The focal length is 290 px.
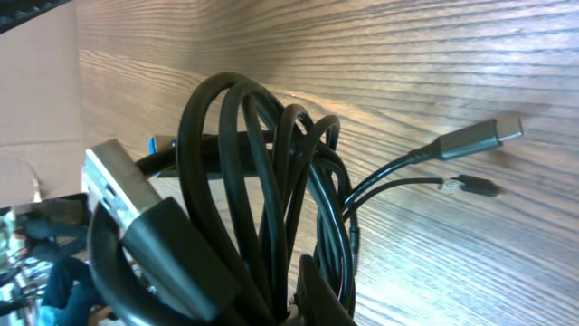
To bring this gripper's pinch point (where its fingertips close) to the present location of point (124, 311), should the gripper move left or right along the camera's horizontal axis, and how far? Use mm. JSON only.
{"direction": "left", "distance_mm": 35}

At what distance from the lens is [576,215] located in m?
0.175

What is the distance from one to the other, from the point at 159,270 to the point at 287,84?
259mm

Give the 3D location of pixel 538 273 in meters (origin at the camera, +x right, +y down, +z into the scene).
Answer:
(0.165, 0.073, 0.190)

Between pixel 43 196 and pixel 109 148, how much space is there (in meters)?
0.898

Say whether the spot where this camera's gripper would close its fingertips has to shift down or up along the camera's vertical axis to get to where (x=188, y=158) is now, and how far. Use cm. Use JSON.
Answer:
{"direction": "up", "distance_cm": 3.6}

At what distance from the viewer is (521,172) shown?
18.8 cm

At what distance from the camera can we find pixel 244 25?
0.329m

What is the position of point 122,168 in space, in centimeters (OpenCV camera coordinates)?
(-4.0, 0.2, 7.1)

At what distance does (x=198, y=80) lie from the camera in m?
0.399

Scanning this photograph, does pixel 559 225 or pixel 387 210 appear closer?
pixel 559 225

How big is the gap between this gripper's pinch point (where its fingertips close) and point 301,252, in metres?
0.237

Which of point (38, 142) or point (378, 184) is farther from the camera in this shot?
point (38, 142)

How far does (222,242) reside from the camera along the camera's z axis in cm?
7.3

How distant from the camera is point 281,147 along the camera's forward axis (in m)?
0.103

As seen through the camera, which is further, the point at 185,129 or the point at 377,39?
the point at 377,39

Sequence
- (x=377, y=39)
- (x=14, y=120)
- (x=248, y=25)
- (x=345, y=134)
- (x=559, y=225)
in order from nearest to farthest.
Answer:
(x=559, y=225) < (x=377, y=39) < (x=345, y=134) < (x=248, y=25) < (x=14, y=120)

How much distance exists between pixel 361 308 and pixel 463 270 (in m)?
0.107

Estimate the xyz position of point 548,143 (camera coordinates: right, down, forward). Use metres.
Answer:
(0.160, -0.011, 0.178)

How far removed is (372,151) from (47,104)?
2.609 ft

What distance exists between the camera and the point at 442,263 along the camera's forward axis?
228 mm

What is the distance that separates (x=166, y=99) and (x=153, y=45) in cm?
8.8

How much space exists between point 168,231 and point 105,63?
2.212 feet

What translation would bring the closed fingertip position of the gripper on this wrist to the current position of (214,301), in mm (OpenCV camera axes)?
(-15, -5, -31)

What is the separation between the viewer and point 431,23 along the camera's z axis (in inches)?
8.23

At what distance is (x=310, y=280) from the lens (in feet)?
0.244

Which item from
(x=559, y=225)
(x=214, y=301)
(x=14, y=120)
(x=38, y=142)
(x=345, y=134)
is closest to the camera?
(x=214, y=301)
